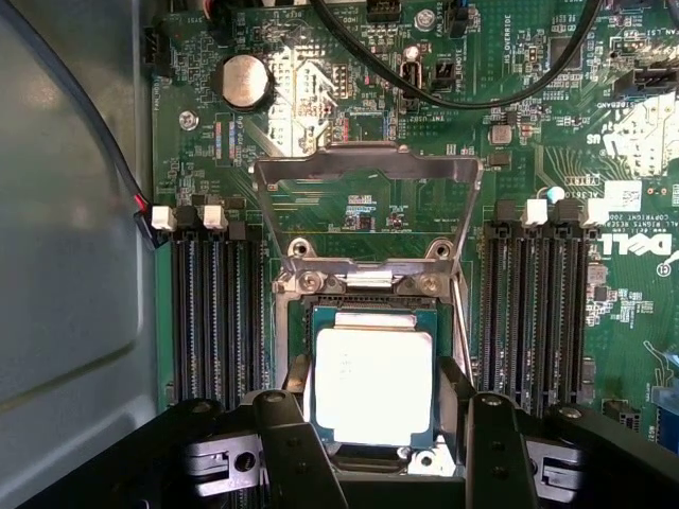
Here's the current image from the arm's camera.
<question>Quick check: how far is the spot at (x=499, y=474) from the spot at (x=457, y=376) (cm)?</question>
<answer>Just about 5.7 centimeters.</answer>
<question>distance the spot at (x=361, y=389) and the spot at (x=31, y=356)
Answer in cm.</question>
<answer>About 10.1 centimeters, straight-line.</answer>
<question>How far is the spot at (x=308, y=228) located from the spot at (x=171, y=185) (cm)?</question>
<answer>Around 6.1 centimeters, point to point.</answer>
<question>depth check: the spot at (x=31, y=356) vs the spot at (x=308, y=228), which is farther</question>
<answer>The spot at (x=308, y=228), it's more distant.</answer>
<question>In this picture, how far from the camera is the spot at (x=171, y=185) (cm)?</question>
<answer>Around 17.4 centimeters.</answer>
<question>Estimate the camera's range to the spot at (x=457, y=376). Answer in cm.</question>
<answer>It's roughly 13.2 centimeters from the lens.</answer>
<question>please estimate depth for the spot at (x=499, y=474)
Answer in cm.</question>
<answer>I'd estimate 7.6 centimeters.</answer>
